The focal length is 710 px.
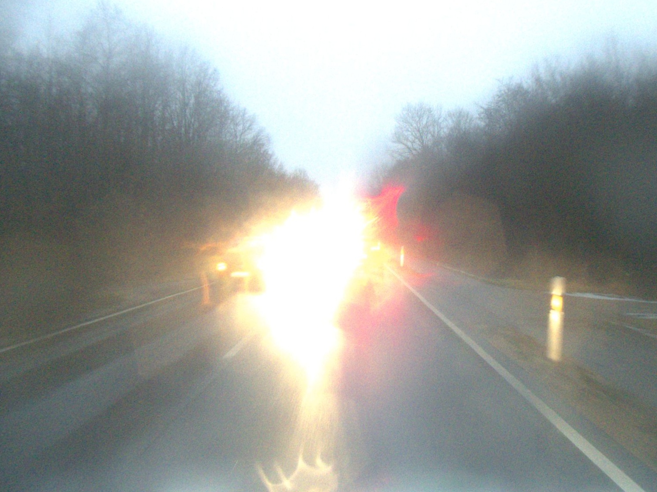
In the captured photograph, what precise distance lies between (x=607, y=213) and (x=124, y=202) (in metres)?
22.2

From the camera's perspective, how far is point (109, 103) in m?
32.8

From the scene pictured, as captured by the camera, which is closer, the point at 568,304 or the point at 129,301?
the point at 568,304

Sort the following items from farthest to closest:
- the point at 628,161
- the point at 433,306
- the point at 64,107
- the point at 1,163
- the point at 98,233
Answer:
the point at 64,107
the point at 98,233
the point at 628,161
the point at 1,163
the point at 433,306

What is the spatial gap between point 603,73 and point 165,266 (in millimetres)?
24833

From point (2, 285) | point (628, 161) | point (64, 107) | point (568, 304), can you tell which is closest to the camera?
point (568, 304)

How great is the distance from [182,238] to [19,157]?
1855cm

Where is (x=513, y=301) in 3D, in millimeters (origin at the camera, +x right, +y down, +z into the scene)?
(2481, 713, 9426)

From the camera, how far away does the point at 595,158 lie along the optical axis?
98.1ft

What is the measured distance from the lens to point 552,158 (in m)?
35.6

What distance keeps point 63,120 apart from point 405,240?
61.6 ft

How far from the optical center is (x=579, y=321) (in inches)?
362

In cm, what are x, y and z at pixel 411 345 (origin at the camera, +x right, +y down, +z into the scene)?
(123, 141, 1049)

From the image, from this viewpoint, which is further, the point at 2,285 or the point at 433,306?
the point at 2,285

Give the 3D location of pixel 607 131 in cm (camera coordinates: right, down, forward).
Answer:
(1075, -419, 2678)

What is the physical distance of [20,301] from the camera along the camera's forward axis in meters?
23.0

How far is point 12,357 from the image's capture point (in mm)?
10689

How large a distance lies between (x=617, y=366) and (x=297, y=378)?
14.2 feet

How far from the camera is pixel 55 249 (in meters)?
35.7

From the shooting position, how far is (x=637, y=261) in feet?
92.2

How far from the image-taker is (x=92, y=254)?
118 ft

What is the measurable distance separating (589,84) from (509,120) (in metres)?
7.90

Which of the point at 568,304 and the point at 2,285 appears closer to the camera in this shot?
the point at 568,304
